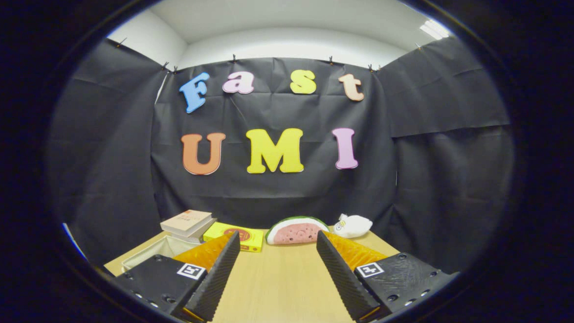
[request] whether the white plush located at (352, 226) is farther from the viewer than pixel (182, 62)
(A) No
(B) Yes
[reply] A
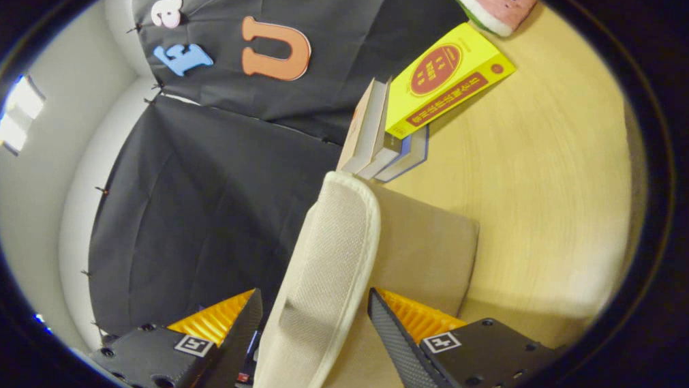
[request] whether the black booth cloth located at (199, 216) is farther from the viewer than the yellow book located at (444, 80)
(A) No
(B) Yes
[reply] B
